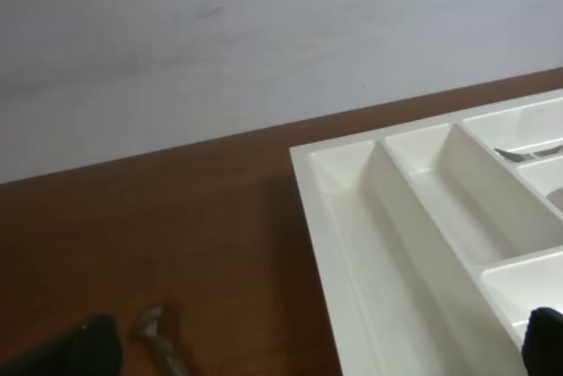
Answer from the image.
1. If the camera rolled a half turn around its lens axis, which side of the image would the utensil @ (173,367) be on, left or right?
right
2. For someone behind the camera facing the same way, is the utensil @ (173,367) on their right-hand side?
no
